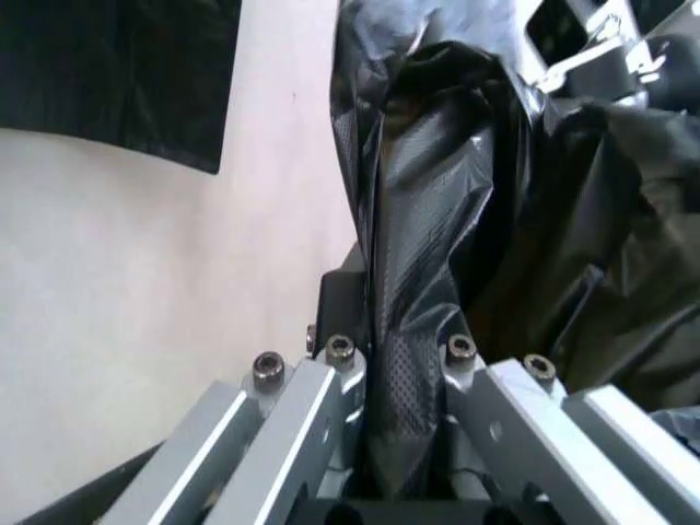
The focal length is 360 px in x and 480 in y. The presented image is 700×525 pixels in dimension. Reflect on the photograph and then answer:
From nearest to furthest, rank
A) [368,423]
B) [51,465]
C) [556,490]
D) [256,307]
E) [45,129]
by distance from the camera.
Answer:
[556,490], [368,423], [45,129], [51,465], [256,307]

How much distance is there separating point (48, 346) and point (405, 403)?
0.432m

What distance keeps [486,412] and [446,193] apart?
5.2cm

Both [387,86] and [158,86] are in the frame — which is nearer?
[387,86]

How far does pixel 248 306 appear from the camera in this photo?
54.4cm

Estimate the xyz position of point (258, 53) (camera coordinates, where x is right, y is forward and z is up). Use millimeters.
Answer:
(-104, 406, 183)

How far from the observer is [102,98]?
30.6 cm

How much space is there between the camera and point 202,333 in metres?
0.503

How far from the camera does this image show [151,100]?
31.7cm

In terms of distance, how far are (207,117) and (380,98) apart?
274 mm

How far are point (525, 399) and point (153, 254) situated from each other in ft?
1.411

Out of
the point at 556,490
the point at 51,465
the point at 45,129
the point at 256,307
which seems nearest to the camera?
the point at 556,490

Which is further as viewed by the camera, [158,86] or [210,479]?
[158,86]

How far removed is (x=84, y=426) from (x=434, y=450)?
0.496m

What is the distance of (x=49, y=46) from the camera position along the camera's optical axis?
275mm

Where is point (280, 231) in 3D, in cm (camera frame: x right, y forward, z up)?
(-10.3, 53.4, 3.8)

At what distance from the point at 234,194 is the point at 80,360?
22.4cm

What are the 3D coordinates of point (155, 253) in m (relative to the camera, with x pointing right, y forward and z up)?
(-0.226, 0.412, 0.011)

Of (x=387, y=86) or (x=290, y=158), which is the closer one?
(x=387, y=86)

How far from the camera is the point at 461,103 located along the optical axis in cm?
12.1

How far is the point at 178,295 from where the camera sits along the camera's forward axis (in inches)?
17.85

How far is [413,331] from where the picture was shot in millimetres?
98

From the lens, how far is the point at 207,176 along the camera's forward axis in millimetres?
421
